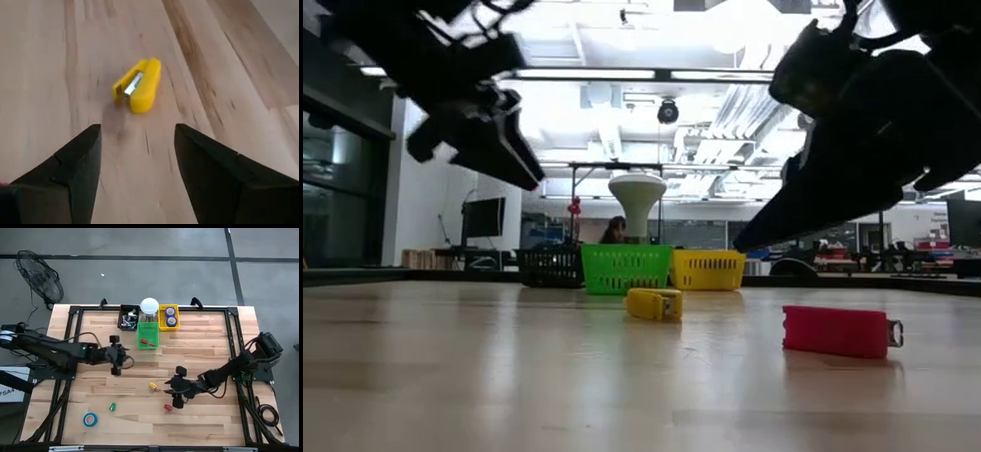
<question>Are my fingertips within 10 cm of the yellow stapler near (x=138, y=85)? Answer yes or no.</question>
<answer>yes</answer>
